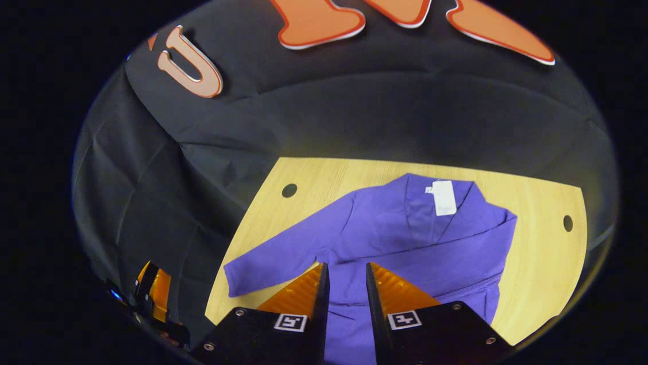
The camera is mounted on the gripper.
In the real scene, pixel 419,302 and pixel 421,141 are separated by 36 centimetres, point to point.
Of pixel 421,69 and pixel 296,59, the one nearer the lens is pixel 421,69.
For pixel 419,302 versus pixel 263,273, the deeper object is pixel 263,273.
